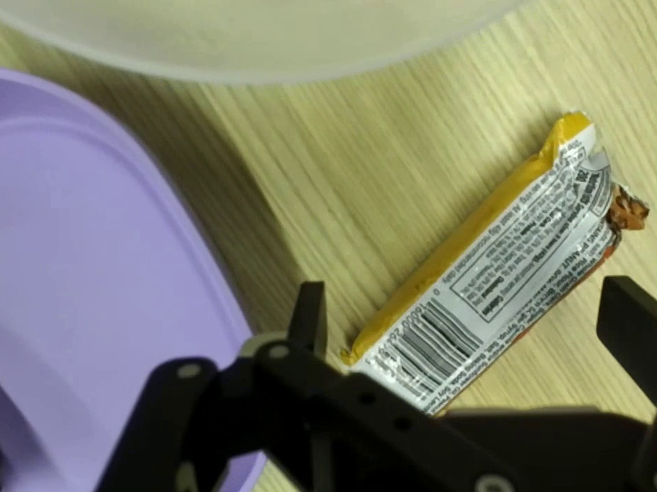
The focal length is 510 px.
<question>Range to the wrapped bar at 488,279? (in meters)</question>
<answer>0.170 meters</answer>
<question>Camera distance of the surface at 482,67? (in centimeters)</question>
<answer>17.9 centimeters</answer>
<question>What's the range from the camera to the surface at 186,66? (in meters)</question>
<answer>0.101 meters</answer>
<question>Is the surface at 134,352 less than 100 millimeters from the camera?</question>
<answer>no</answer>
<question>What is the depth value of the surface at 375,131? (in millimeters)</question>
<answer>187 millimeters</answer>
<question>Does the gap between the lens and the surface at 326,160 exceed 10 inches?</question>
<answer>no</answer>
